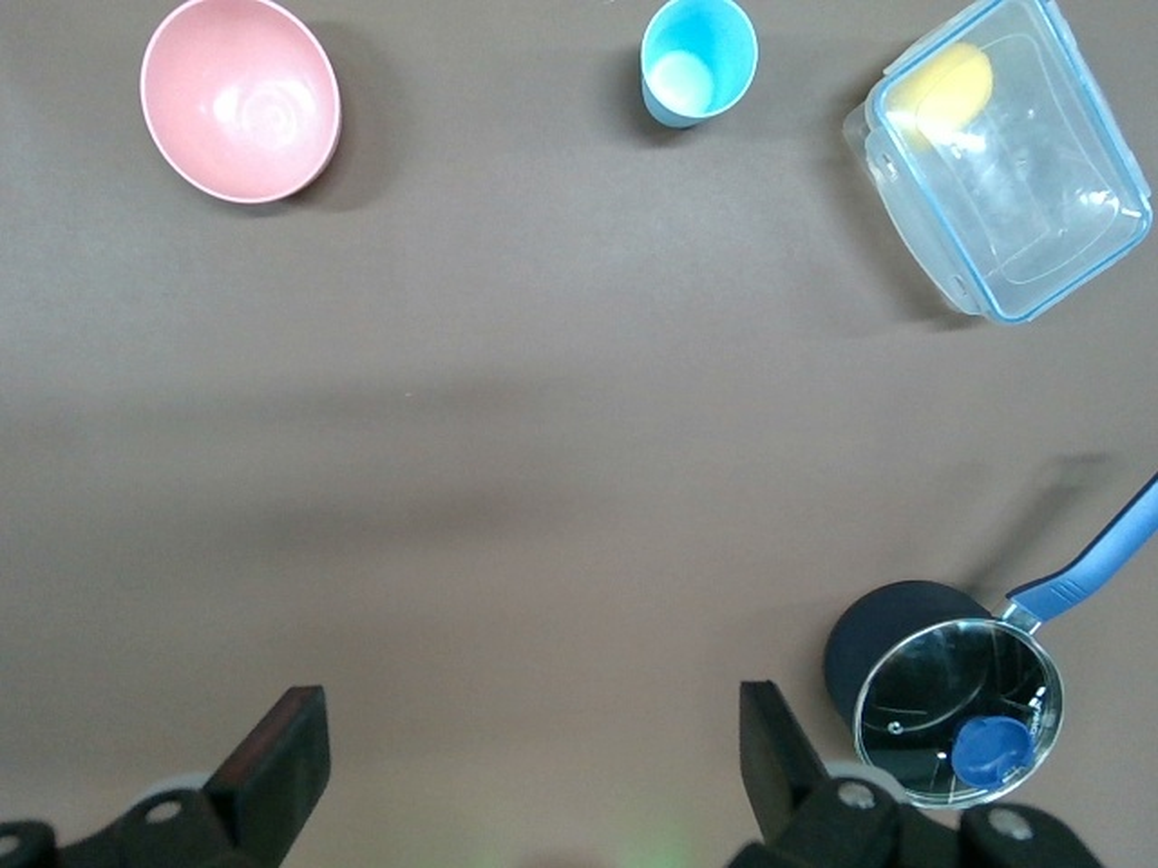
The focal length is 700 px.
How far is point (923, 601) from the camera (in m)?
0.583
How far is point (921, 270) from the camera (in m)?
0.565
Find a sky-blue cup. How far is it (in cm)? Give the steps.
Pixel: (697, 55)
Endpoints: (641, 64), (755, 64)
Size in the image = 755 − 641 = 114 px
Physical size ≈ 8.3 cm
Depth = focal length × physical size / size in the image = 700 × 8.3 / 114 = 51.0 cm
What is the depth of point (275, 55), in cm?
50.9
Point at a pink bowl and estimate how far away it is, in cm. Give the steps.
Pixel: (239, 85)
Endpoints: (142, 101), (339, 101)
Size in the image = 339 − 142 = 197 px
Physical size ≈ 13.3 cm
Depth = focal length × physical size / size in the image = 700 × 13.3 / 197 = 47.3 cm
